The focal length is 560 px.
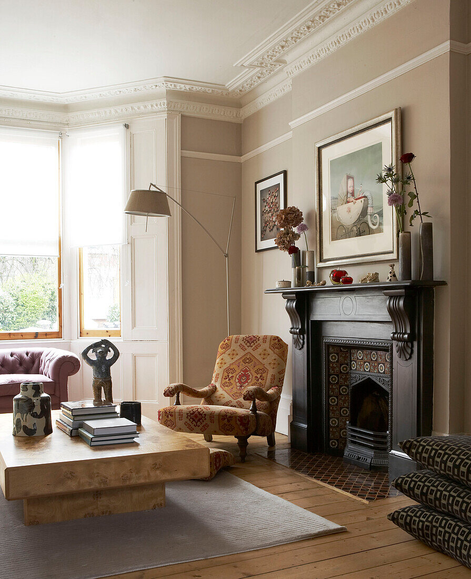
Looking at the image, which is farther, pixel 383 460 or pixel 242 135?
pixel 242 135

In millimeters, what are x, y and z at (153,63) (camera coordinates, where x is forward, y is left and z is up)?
(5078, 746, 2049)

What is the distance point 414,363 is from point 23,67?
167 inches

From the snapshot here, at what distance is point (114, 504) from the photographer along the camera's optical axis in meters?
2.71

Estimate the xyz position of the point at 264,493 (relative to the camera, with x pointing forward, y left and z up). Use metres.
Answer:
(3.26, -0.17, -1.19)

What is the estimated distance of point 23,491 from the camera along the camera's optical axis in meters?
2.36

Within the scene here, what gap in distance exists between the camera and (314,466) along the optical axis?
3928mm

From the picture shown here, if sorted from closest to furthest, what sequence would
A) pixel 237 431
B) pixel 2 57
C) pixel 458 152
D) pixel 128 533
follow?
1. pixel 128 533
2. pixel 458 152
3. pixel 237 431
4. pixel 2 57

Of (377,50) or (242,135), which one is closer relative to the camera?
(377,50)

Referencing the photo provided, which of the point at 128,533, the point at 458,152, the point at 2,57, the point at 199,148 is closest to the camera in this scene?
the point at 128,533

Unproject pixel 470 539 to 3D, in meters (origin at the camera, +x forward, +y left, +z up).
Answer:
(2.31, -0.97, -1.03)

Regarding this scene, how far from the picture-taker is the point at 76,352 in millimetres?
5852

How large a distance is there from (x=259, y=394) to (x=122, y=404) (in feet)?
3.77

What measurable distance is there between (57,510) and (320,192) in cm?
292

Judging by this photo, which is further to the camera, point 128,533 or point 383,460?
point 383,460

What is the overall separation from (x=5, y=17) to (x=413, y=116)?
10.1ft

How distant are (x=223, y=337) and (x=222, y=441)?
147 centimetres

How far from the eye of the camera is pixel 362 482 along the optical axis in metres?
3.52

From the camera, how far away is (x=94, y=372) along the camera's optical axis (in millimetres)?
3479

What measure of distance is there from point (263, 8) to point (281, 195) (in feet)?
5.35

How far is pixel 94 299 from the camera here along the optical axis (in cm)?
594

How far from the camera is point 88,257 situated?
5.98 meters

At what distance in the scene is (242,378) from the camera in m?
4.63
